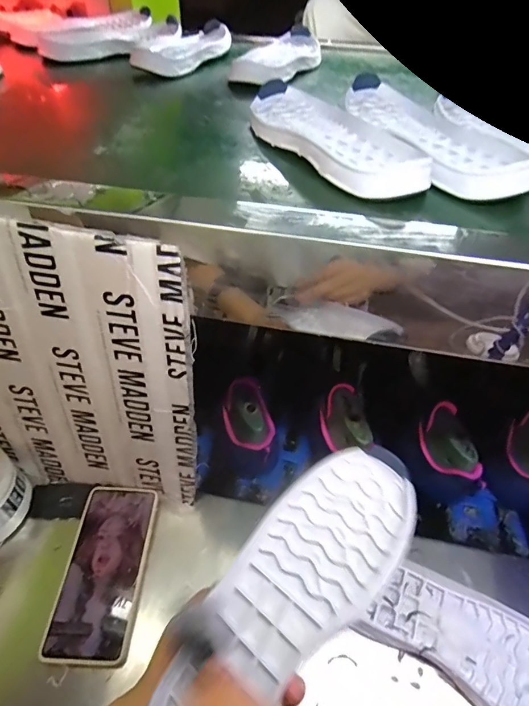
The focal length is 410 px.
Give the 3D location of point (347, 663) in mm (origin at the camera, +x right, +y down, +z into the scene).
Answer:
(79, 296, 391)

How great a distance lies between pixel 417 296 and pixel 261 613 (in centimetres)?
49.1

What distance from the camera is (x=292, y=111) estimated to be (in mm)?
476

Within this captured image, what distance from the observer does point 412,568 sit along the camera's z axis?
44.5cm

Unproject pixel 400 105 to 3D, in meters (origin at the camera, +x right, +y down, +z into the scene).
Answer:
(0.160, -0.291, 0.484)

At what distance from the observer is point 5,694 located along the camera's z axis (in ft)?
2.201

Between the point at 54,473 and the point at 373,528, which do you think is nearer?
the point at 373,528

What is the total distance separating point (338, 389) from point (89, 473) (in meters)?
0.326

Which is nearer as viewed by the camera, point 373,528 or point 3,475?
point 373,528

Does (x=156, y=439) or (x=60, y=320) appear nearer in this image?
(x=60, y=320)

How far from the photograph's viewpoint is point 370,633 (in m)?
0.403

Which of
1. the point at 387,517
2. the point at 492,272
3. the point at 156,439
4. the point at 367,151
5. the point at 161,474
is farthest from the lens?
the point at 492,272

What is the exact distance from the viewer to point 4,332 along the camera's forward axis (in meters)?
0.378

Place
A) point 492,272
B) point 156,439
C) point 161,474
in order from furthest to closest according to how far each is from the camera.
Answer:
1. point 492,272
2. point 161,474
3. point 156,439

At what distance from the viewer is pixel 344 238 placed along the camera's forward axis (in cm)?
28.0

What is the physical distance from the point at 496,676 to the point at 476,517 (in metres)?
0.184

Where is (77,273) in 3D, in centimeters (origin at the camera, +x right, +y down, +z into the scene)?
(-14.7, -6.3, 32.4)

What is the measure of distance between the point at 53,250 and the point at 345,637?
0.441 meters

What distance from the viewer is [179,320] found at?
1.091ft

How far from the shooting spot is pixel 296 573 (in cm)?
30.6

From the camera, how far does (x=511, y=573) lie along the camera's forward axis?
454mm

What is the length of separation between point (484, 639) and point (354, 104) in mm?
584

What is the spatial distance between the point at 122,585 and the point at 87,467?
13.8cm
